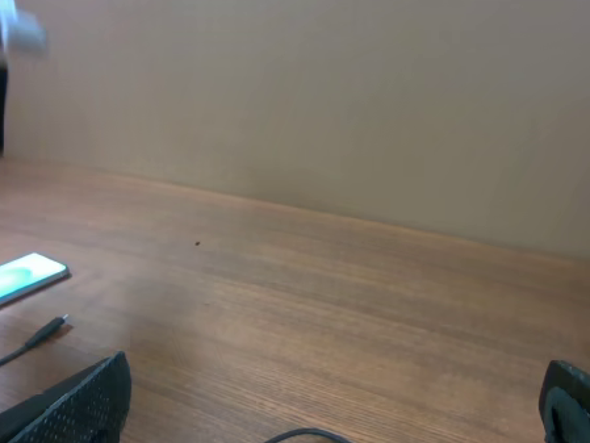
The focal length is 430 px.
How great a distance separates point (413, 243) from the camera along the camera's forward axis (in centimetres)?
57.6

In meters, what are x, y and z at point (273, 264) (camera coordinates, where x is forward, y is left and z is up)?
(0.520, 0.024, -0.052)

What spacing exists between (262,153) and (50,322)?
1.231 feet

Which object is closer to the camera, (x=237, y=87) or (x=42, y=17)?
(x=237, y=87)

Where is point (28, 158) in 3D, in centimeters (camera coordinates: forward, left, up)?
(88.6, 52.1, 12.4)

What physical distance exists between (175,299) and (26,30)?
0.920 feet

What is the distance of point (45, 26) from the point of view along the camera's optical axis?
74.4cm

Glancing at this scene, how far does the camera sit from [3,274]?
0.484 metres

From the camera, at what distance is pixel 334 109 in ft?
1.985

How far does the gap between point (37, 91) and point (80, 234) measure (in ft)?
1.241

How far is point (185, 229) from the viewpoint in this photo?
61.0cm

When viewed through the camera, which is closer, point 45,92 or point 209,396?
point 209,396

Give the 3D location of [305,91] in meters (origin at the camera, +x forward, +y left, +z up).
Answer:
(0.612, -0.016, 0.186)

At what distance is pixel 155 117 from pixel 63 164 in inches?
9.98

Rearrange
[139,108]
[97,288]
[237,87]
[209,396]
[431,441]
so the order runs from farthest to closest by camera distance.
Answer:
[139,108] > [237,87] > [97,288] > [209,396] > [431,441]

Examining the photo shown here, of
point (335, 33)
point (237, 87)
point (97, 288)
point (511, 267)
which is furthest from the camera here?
point (237, 87)

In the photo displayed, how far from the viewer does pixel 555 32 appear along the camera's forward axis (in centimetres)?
46.4

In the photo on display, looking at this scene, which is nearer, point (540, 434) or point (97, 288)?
point (540, 434)

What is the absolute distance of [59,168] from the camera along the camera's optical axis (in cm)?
83.3

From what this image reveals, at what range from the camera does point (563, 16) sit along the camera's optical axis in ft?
1.494

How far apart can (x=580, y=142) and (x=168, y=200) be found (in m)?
0.597

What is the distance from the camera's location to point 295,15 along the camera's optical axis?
576 millimetres

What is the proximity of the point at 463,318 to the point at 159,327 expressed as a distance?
11.79 inches
